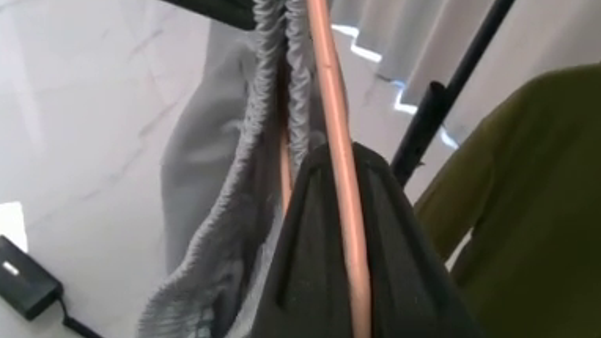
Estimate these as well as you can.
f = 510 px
The spot at pixel (475, 93) is further than the spot at pixel (485, 211) by how much? Use a full sentence.
Along the optical axis, the spot at pixel (475, 93) is offset behind the spot at pixel (485, 211) by 1.07 metres.
Out of the spot at pixel (57, 46) and the spot at pixel (88, 296), which is closer in? Use a full sentence.
Checking the spot at pixel (57, 46) against the spot at pixel (88, 296), the one with less depth is the spot at pixel (88, 296).
In three-dimensional space, how far apart are the spot at pixel (468, 0) and the spot at pixel (88, 296)? Reply in plain English.
Straight-line distance, the spot at pixel (468, 0) to the spot at pixel (88, 296): 1.34 metres.
